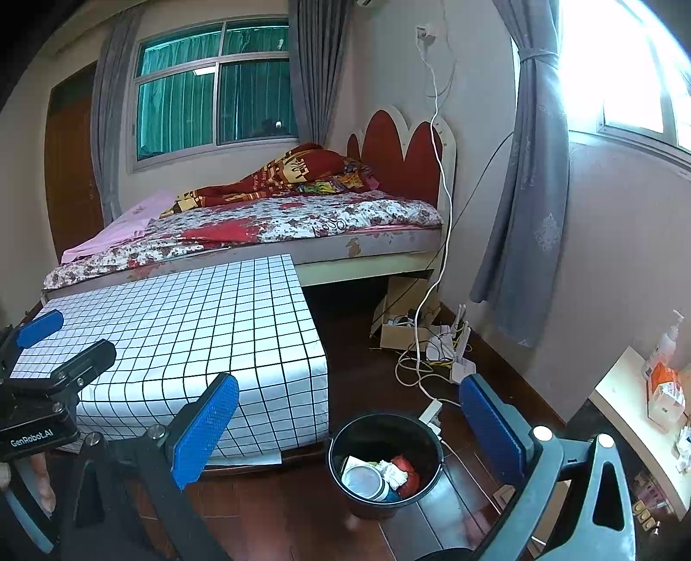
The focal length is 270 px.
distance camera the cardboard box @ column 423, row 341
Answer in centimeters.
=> About 105.6 centimeters.
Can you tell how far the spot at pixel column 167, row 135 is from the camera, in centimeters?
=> 162.3 centimeters from the camera.
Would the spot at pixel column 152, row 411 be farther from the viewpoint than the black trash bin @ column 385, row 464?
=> No.
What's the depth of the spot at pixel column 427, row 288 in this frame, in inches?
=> Estimated at 49.2 inches.
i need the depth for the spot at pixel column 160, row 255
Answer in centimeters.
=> 77.9 centimeters from the camera.
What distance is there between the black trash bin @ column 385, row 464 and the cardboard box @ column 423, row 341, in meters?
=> roughly 0.616 meters
